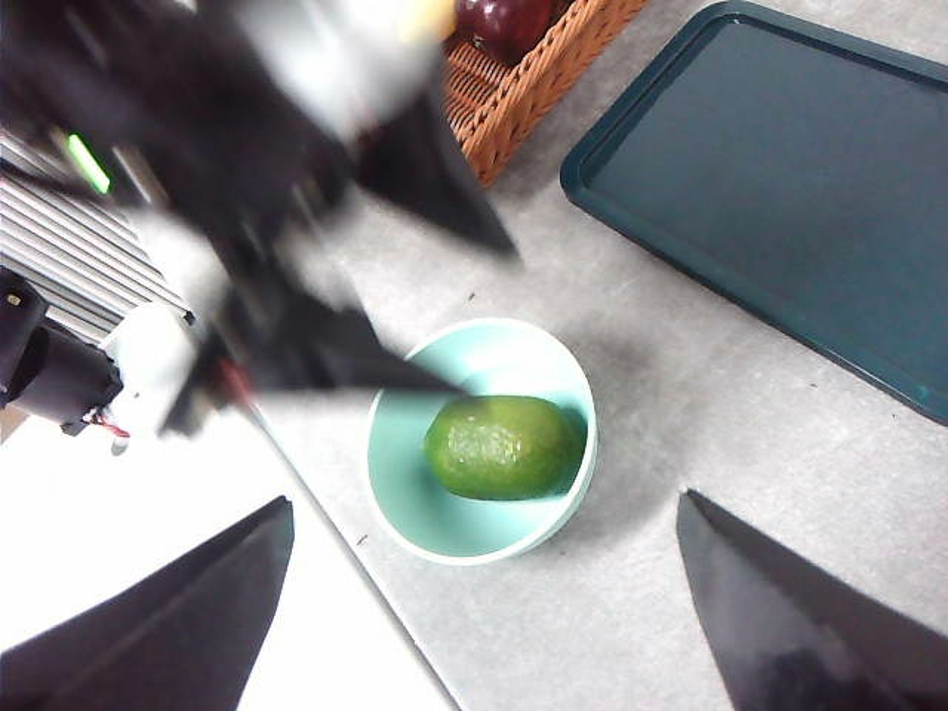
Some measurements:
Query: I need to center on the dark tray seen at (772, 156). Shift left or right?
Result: right
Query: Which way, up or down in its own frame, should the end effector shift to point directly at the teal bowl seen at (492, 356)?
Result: down
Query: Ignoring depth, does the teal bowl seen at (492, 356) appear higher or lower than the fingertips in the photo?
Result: higher
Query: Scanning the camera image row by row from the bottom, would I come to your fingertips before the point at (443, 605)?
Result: no
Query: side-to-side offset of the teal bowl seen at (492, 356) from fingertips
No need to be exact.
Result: right by 3 mm
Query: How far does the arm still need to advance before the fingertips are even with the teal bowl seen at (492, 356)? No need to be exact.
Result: 236 mm
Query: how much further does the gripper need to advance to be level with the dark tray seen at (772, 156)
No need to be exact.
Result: 280 mm
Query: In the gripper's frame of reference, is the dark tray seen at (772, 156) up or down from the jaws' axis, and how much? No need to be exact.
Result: up by 40 mm
